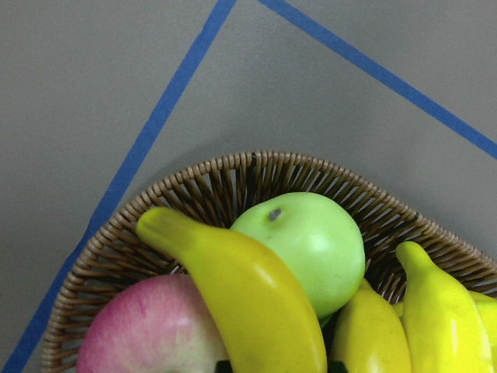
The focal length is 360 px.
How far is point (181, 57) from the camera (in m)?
0.228
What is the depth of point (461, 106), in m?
0.265
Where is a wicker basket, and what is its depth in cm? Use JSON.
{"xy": [213, 190], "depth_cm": 20.7}
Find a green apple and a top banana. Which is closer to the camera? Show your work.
Green apple: at (303, 225), depth ≈ 17.5 cm
Top banana: at (258, 303), depth ≈ 13.1 cm
Compare the depths: 13.1 < 17.5
Answer: top banana
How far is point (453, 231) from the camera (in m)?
0.265
